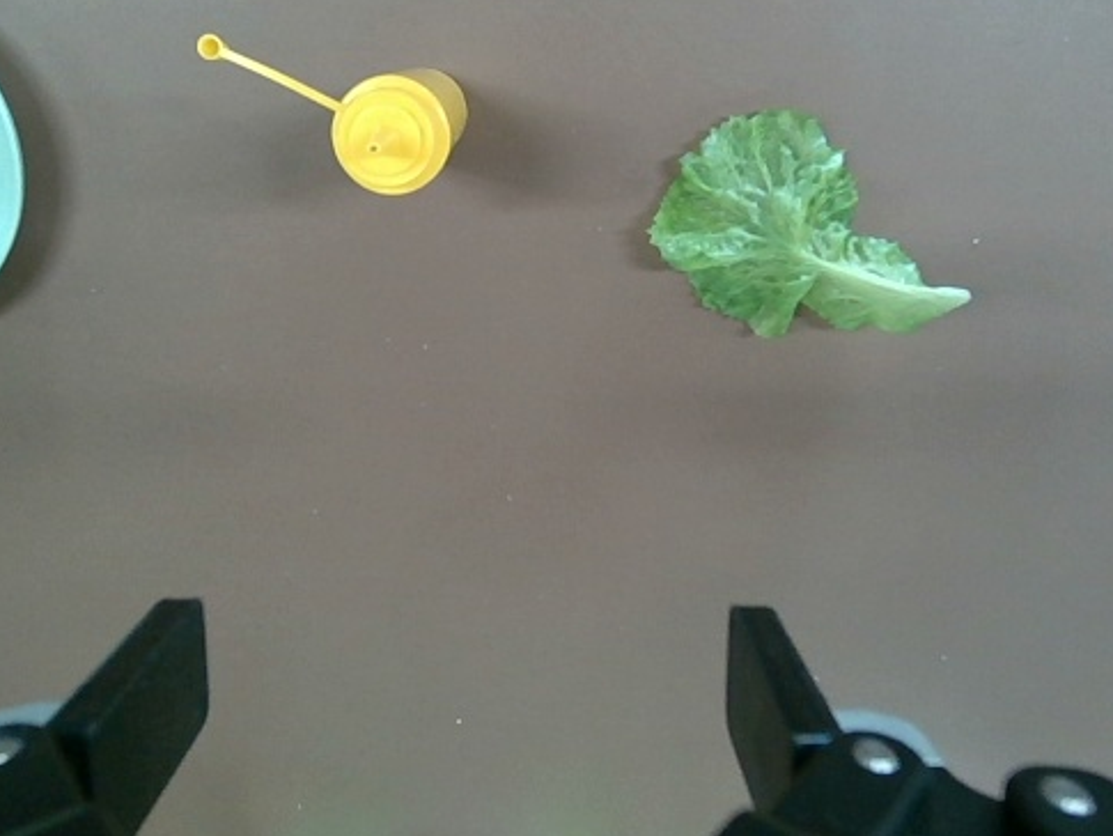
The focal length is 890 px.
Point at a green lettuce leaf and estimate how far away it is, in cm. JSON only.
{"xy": [753, 219], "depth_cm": 49.0}
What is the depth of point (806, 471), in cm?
55.0
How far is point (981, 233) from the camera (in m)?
0.51
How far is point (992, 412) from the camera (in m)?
0.54
